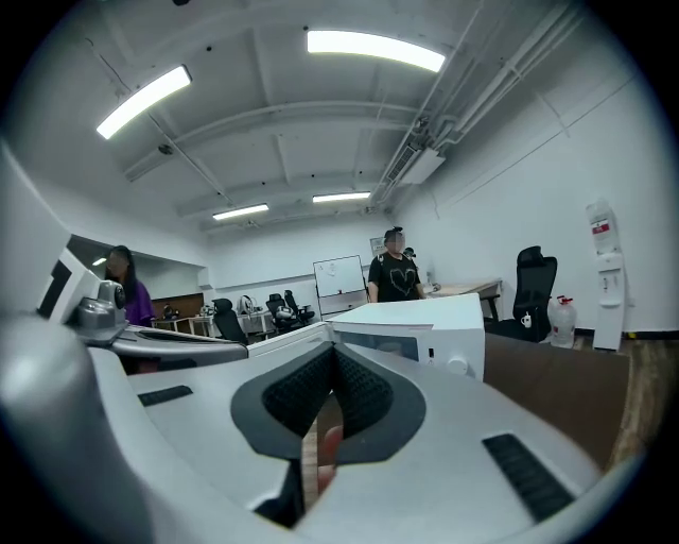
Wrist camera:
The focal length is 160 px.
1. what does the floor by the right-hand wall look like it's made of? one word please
wood
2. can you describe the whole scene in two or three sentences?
a wide fisheye view from a gripper shows an office-like room with white walls, a whiteboard and several black office chairs. one person in a black t-shirt with a heart on it stands near the middle, and another in purple is over on the left. a white boxy appliance sits just beyond the gripper's dark jaws.
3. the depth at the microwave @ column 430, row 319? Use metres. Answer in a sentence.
The camera sees the microwave @ column 430, row 319 at a depth of 0.31 meters.
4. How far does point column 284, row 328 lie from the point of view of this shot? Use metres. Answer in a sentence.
Along the camera's viewing axis, point column 284, row 328 is 3.40 meters out.
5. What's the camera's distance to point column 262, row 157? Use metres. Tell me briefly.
Point column 262, row 157 is at a depth of 2.37 meters.
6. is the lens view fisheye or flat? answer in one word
fisheye
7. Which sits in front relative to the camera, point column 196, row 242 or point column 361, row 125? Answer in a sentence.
In the depth comparison of point column 196, row 242 and point column 361, row 125, the closer one is point column 361, row 125.
